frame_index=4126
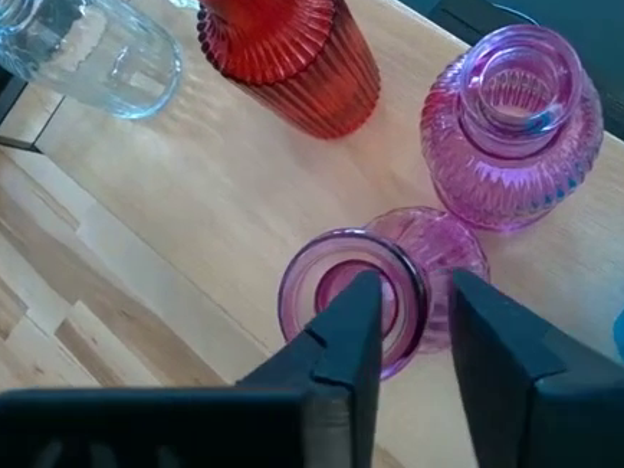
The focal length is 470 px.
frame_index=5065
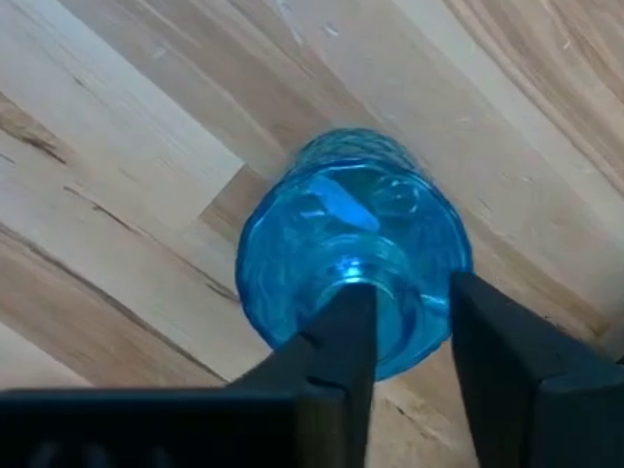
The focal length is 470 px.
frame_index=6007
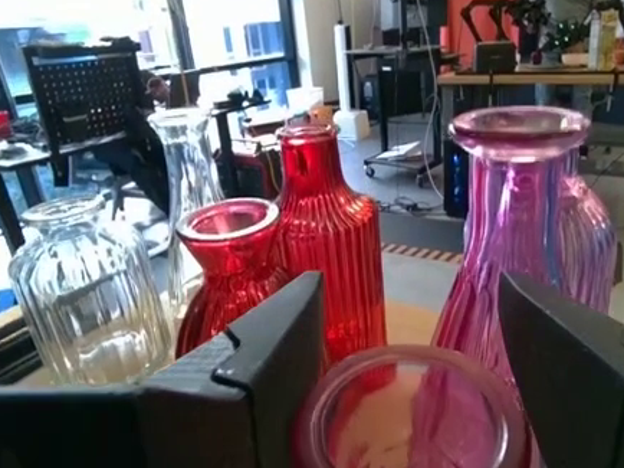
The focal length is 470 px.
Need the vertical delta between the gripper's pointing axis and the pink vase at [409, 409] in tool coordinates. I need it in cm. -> 0.8 cm down in the wrist view.
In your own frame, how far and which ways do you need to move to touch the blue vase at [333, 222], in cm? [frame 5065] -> Should be 2.0 cm to the left, 1.2 cm up and 1.1 cm forward.
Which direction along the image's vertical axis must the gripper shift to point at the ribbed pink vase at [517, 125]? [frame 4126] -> Camera frame says up.
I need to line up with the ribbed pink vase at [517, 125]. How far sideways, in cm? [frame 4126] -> Approximately 3.2 cm to the right.
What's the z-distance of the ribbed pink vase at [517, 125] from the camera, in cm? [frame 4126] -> I'd say 13.6 cm.
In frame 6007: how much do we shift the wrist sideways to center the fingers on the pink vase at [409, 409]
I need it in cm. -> It comes to 0.3 cm to the left.
